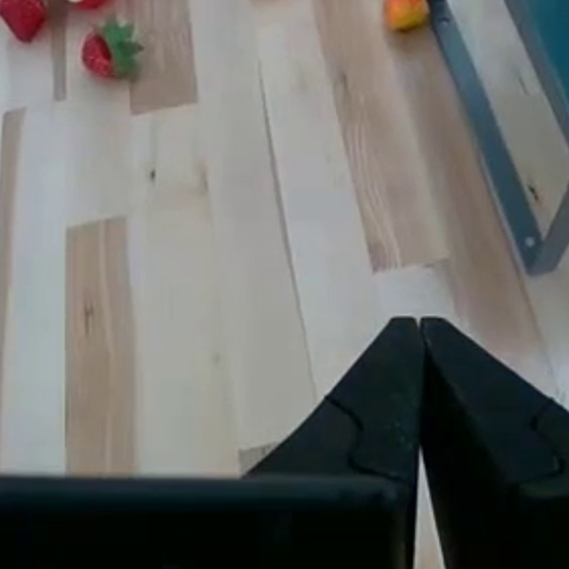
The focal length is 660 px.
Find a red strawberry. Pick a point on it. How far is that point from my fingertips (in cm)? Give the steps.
Where the fingertips would meet: at (422, 343), depth: about 10.9 cm
Red strawberry: at (110, 47), depth: about 42.6 cm
Ahead = object depth - fingertip depth = 42.6 - 10.9 = 31.7 cm
Right of the fingertips: about -17.2 cm
Down from the fingertips: about -13.8 cm
Total distance = sqrt(ahead^2 + right^2 + down^2) = sqrt(31.7^2 + (-17.2)^2 + (-13.8)^2) = 38.6 cm
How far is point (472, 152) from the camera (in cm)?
40.2
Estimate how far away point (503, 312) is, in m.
0.356
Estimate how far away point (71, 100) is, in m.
0.444
